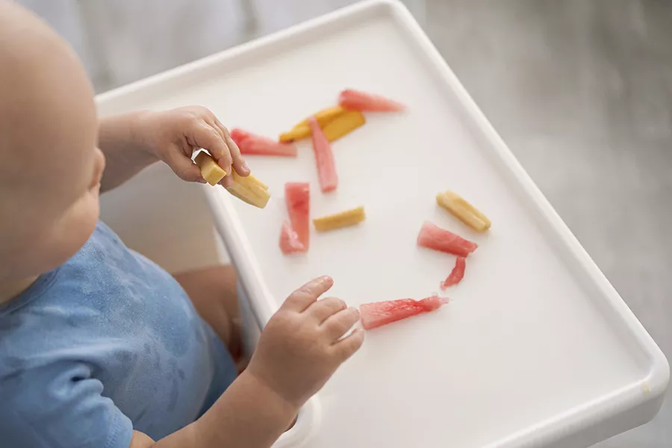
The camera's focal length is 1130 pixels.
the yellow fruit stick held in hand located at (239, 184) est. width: 1.5 centimeters
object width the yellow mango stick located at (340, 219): 1.1 centimeters
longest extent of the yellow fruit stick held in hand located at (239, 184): 6.0 centimeters
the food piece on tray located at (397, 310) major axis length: 6.4 centimeters
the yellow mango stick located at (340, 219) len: 4.1 centimeters
